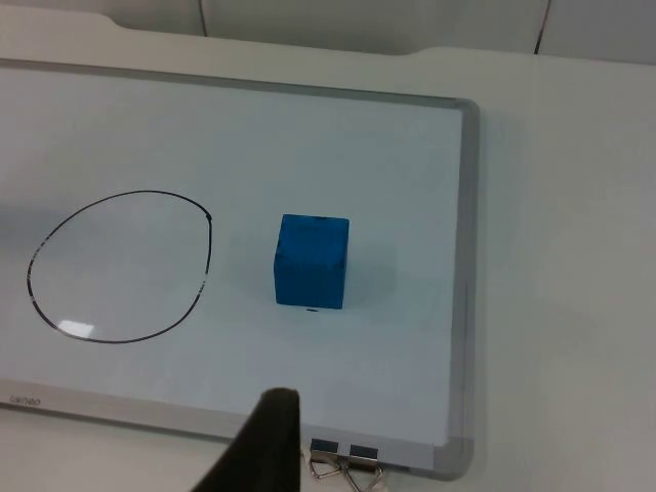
1. Do you know how wide the circle at 117,276 is? Reply in plain English.
The width across the circle at 117,276 works out to 0.143m.
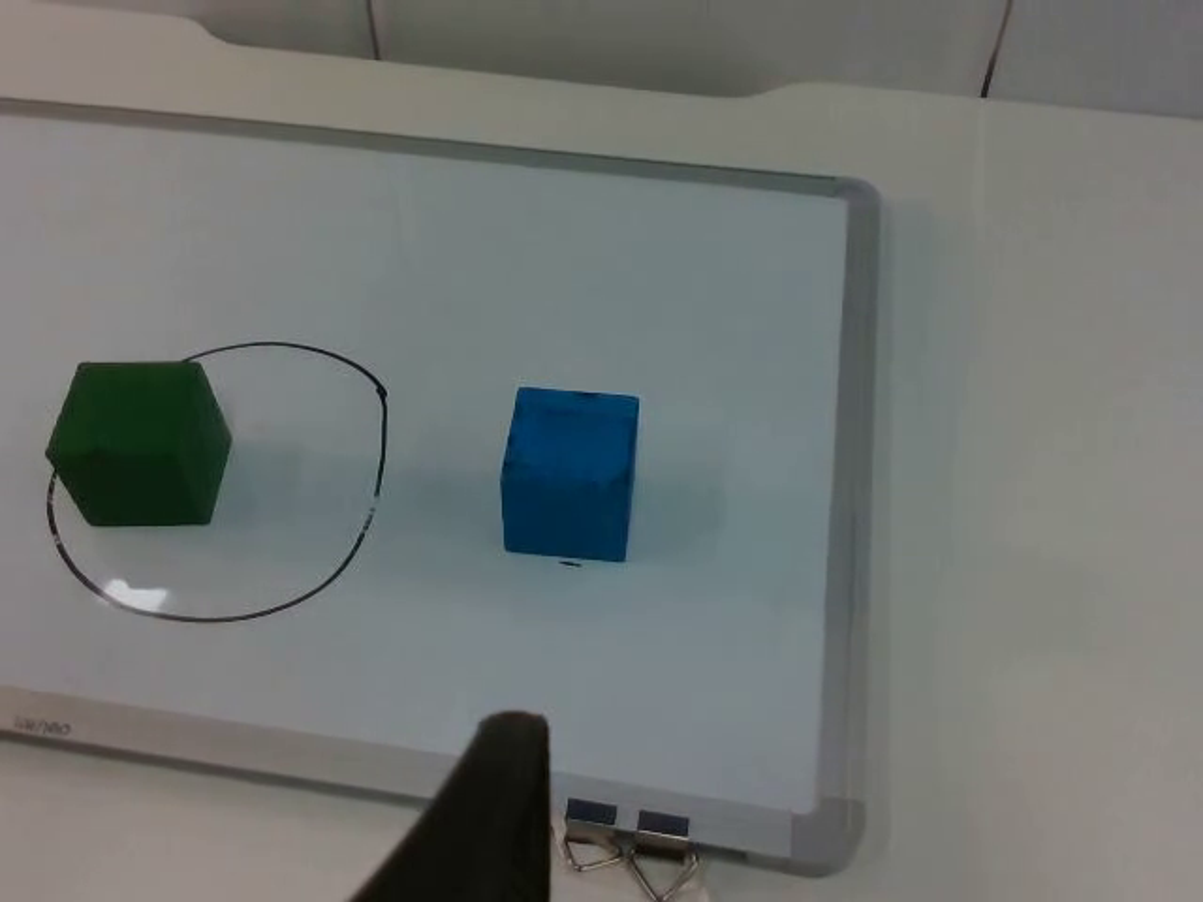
2. Do you know how wide the green cube at 140,442 is? Reply in plain English.
The width across the green cube at 140,442 works out to 0.074m.
